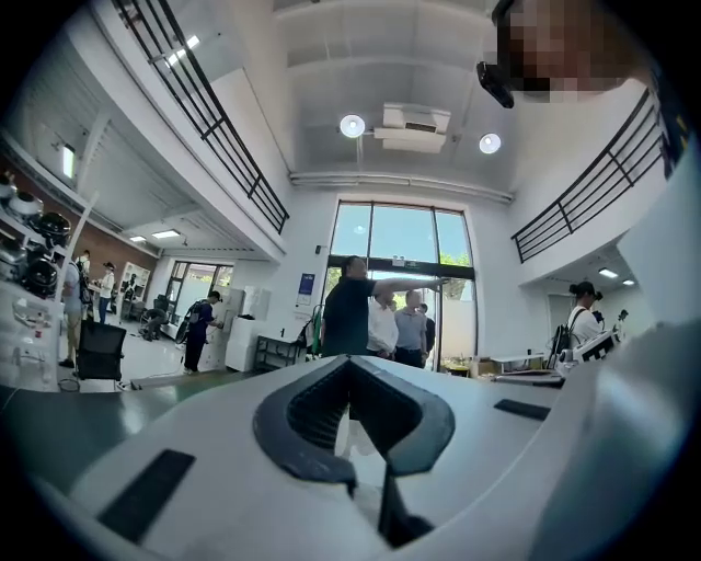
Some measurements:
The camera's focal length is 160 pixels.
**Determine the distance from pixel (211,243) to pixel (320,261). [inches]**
120.3 inches.

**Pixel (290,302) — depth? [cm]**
341.8 centimeters.

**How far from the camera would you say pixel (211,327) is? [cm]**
294.3 centimeters.

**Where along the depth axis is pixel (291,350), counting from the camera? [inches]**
119.5 inches.

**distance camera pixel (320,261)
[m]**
3.669 meters.

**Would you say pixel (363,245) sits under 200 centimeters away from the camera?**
No.

